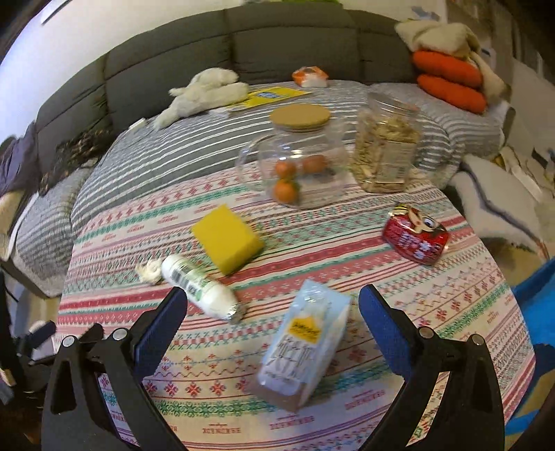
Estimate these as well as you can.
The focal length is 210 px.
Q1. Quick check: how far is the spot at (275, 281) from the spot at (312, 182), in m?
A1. 0.146 meters or so.

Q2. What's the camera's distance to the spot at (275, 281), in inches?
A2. About 9.5 inches from the camera.

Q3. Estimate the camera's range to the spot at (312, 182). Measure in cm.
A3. 29.4 centimeters from the camera.

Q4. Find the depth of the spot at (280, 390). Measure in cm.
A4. The depth is 13.4 centimeters.

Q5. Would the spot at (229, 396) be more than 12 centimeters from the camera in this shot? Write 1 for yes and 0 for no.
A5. 1

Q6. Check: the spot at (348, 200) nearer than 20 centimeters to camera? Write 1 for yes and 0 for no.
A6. 0

